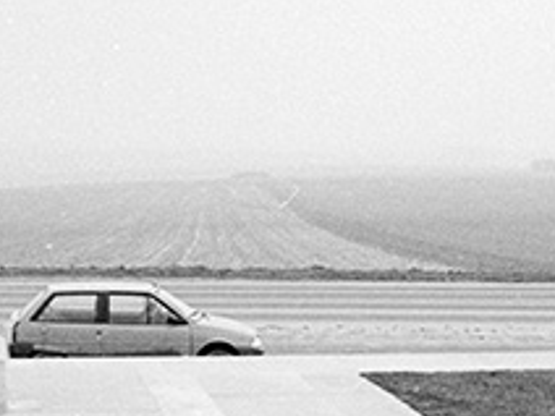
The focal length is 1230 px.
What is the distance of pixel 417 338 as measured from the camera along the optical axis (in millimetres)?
20507

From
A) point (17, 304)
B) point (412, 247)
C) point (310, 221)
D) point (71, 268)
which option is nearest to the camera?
point (17, 304)

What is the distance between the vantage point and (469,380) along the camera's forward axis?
13787 mm

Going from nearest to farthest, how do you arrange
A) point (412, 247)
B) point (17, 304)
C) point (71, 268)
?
point (17, 304) < point (71, 268) < point (412, 247)

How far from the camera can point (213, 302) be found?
80.8 feet

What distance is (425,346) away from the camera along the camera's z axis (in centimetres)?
1962

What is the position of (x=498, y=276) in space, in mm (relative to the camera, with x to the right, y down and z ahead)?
(5637, 1773, 33073)

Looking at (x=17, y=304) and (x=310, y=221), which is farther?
(x=310, y=221)

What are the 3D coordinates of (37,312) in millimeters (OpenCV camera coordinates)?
(-2930, 1291, 14854)

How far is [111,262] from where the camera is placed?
39410mm

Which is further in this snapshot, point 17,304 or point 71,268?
point 71,268

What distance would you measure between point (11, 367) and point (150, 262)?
2716 cm

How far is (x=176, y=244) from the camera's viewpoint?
47188 mm

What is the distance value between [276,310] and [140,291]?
8512 millimetres

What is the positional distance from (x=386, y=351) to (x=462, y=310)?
589 cm

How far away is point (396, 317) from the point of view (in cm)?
2309

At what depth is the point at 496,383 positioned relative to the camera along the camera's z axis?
13653 millimetres

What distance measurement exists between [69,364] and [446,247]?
37111mm

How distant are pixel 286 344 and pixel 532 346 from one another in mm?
4032

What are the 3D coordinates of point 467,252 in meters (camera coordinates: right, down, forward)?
(6.77, 1.63, 46.17)

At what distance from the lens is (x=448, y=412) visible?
12.1 meters

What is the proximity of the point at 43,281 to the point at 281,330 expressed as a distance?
910 cm
